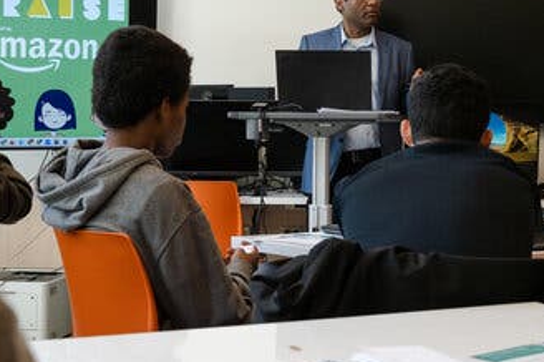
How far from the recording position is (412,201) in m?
2.10

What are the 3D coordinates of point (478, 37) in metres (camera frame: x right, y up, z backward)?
(1.15, 0.80, -5.37)

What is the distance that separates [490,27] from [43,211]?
12.3 feet

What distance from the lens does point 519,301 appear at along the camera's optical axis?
1.60 metres

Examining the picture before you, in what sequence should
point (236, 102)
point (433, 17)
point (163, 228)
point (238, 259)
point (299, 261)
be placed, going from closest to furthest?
point (299, 261) < point (163, 228) < point (238, 259) < point (236, 102) < point (433, 17)

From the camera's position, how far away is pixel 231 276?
2168 mm

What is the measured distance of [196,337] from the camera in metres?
1.35

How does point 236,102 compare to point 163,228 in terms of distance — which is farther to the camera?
point 236,102

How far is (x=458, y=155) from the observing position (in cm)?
216

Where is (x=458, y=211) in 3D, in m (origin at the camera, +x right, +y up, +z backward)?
(0.40, -0.07, -2.07)

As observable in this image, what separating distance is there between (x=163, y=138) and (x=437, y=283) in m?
0.97

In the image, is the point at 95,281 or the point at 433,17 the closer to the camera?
the point at 95,281

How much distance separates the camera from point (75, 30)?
216 inches

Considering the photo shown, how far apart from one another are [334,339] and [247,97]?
11.2 feet

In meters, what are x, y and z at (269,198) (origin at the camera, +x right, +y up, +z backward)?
(-0.01, -0.08, -4.73)

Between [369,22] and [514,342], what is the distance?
373 centimetres

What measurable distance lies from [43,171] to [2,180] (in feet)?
1.49

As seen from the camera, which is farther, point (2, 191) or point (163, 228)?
point (2, 191)

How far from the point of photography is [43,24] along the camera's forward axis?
545 cm

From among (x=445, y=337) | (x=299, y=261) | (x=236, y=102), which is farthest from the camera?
(x=236, y=102)

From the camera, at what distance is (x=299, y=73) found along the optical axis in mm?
3714

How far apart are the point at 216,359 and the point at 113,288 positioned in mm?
822

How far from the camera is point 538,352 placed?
123 centimetres
